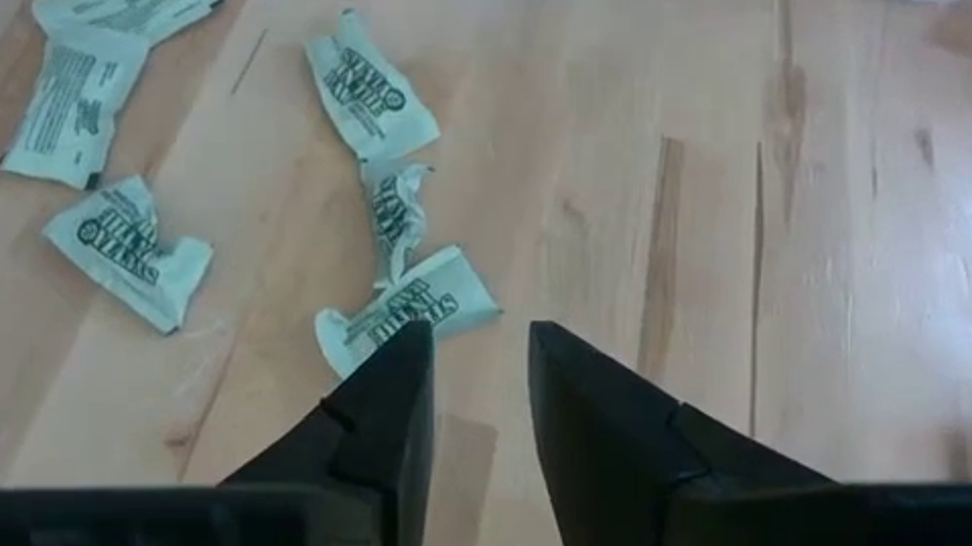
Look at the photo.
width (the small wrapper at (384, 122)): 31 millimetres
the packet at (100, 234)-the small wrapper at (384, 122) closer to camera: the packet
